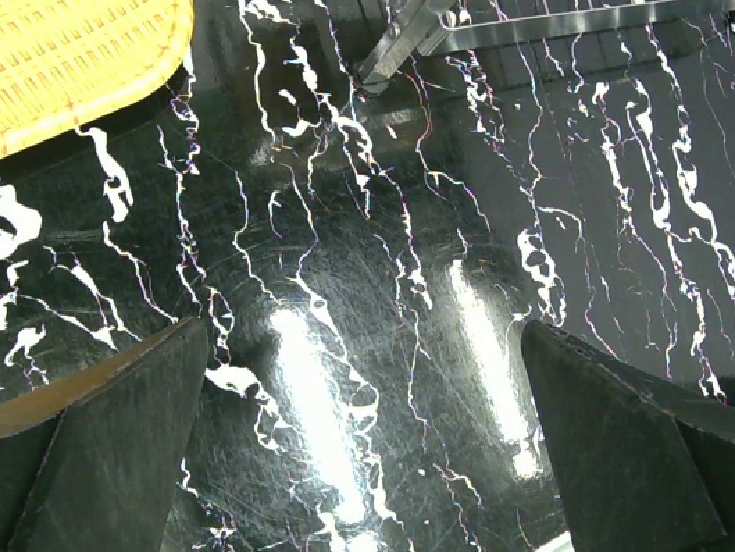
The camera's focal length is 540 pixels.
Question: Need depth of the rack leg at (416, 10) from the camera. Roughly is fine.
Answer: 260 millimetres

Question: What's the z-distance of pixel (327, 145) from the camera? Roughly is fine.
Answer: 334 millimetres

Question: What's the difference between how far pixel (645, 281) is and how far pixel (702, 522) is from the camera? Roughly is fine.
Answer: 339 millimetres

